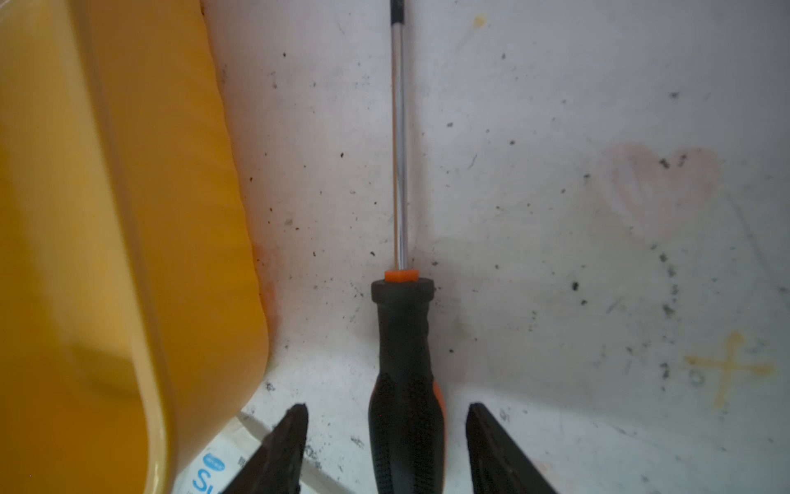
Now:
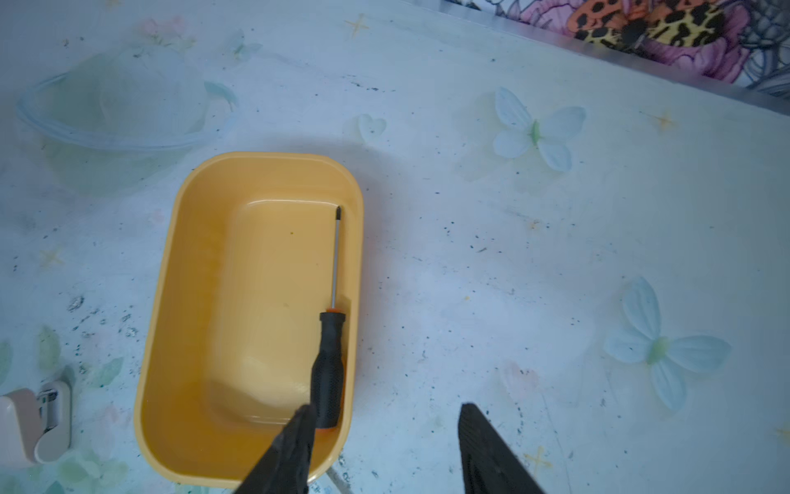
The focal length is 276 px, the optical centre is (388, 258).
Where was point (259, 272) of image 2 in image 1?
[70, 164]
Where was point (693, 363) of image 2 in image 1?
out of view
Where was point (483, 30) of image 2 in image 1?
out of view
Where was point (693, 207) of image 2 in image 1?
out of view
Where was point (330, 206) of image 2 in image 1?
out of view
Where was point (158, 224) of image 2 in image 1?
out of view
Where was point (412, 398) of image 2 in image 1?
hidden
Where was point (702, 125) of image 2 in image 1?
out of view
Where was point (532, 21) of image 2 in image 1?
out of view
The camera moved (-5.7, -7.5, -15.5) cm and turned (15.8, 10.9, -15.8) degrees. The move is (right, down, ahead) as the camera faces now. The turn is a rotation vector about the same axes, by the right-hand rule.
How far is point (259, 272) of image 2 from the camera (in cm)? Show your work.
Same point in image 1: (70, 164)
Lens distortion: small
With the camera's turn undone = (70, 164) rotated by (-15.8, -10.9, 15.8) degrees = (1, 128)
Disparity in x = 1 − 259 = -258 px
Pixels from centre = 1 − 388 = -387 px
Depth = (focal length × move right − pixels from centre × move ahead) ÷ disparity = (276 × (-5.7) − (-387) × (-15.5)) ÷ (-258) = (-1573.2 − 5998.5) ÷ (-258) = -7571.7 ÷ (-258) = 29.3 cm
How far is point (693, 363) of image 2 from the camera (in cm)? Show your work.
Same point in image 1: out of view, so can't triangulate
Estimated depth ≈ 26.7 cm
